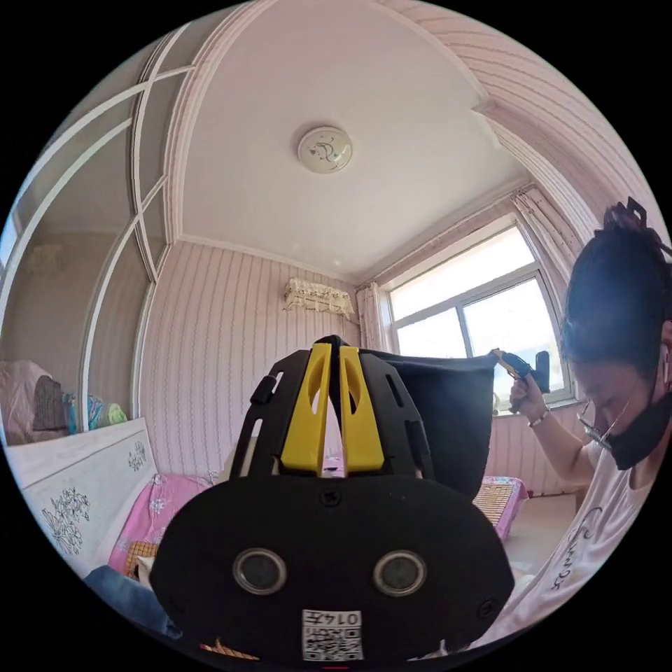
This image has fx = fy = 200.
The range from the camera to pixel [495, 429] is 5.6 ft.
